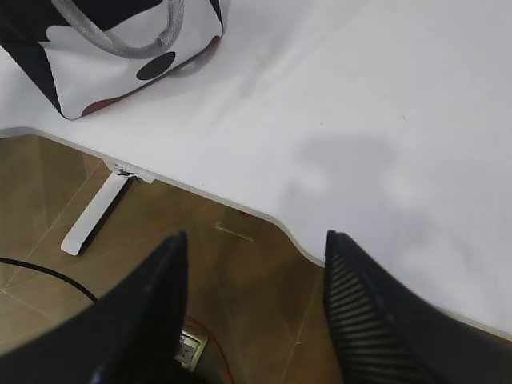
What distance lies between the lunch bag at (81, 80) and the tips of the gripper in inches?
15.4 inches
